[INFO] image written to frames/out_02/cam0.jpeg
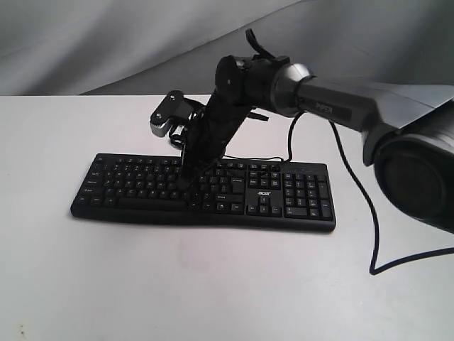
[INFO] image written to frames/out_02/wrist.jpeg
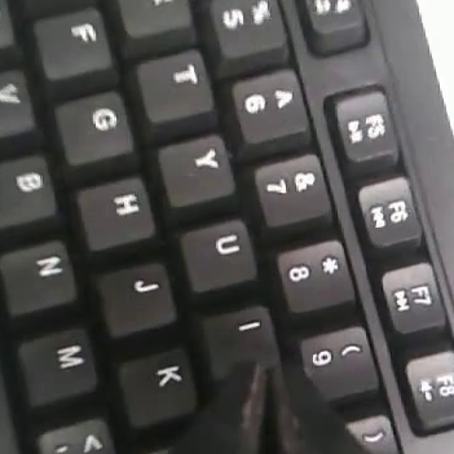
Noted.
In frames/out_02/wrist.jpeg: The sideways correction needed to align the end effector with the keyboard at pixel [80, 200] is 39 millimeters to the left.
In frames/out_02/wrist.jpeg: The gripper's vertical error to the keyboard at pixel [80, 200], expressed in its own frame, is 39 millimeters up.
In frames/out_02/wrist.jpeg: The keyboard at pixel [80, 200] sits 136 millimeters from the camera.
